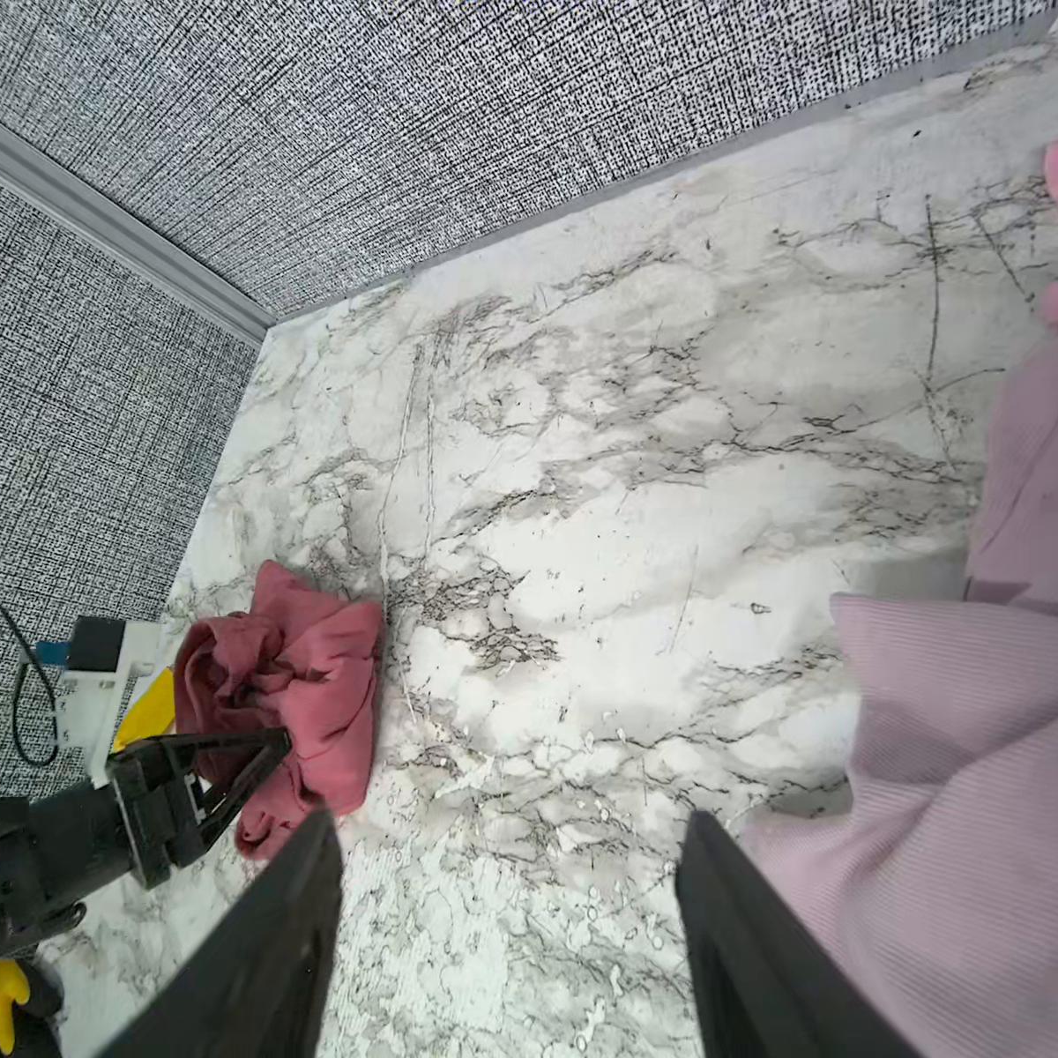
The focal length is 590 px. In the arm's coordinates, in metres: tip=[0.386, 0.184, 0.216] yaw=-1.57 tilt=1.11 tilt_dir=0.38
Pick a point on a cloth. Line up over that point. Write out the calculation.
Cloth: at (322, 677)
Where the gripper would land: (788, 857)
Error right in the image ≈ -0.273 m
Error up in the image ≈ 0.103 m
Image right, in the arm's axes = (cos(yaw), sin(yaw)) = (cos(-1.57), sin(-1.57)) = (0.001, -1.000)
Image up, in the arm's axes = (-sin(yaw), cos(yaw)) = (1.000, 0.001)
Move = error right × image right + error up × image up = -0.273 × (0.001, -1.000) + 0.103 × (1.000, 0.001) = (0.103, 0.273) m
Target = tip + move = (0.386, 0.184) + (0.103, 0.273) = (0.489, 0.457) m
Distance to move = √(0.103² + 0.273²) = 0.292 m
Lined up before moving (within 0.02 m)? 0.292 ≥ 0.02, so no
